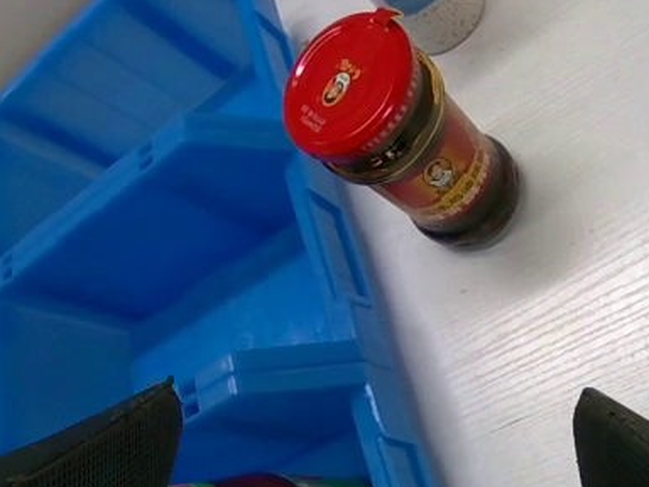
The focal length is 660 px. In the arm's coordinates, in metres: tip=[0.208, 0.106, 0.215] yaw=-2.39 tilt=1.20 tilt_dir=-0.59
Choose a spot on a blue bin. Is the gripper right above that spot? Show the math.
Blue bin: pixel (161, 240)
Going straight down, the gripper lands at: (609, 457)
Error right in the picture ≈ -0.262 m
Error up in the picture ≈ 0.143 m
Picture right, in the arm's axes = (cos(yaw), sin(yaw)) = (cos(-2.39), sin(-2.39)) = (-0.731, -0.683)
Picture up, in the arm's axes = (-sin(yaw), cos(yaw)) = (0.683, -0.731)
Move = error right × picture right + error up × picture up = -0.262 × (-0.731, -0.683) + 0.143 × (0.683, -0.731) = (0.289, 0.074) m
Goal = tip + move = (0.208, 0.106) + (0.289, 0.074) = (0.497, 0.180) m
Distance to move = √(0.289² + 0.074²) = 0.298 m
Lined up (within 0.02 m)? 0.298 ≥ 0.02, so no
